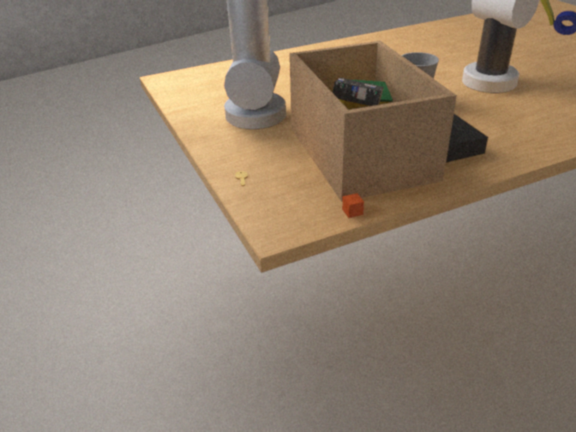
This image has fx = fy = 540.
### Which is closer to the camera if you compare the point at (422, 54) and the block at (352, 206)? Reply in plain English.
The block at (352, 206) is closer.

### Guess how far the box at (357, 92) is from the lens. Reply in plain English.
It's roughly 984 mm from the lens.

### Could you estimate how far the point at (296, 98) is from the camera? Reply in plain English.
Depth: 1111 mm.

